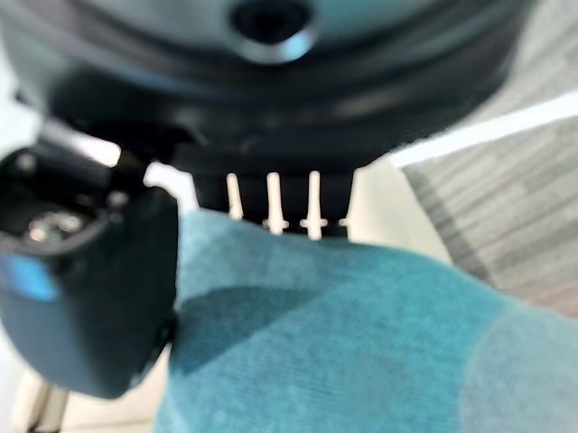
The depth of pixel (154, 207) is 7.1 cm.
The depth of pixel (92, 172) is 6.1 cm.
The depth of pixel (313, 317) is 9.0 cm.
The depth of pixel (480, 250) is 58.3 cm.
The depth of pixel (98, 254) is 6.2 cm.
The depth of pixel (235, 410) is 8.3 cm.
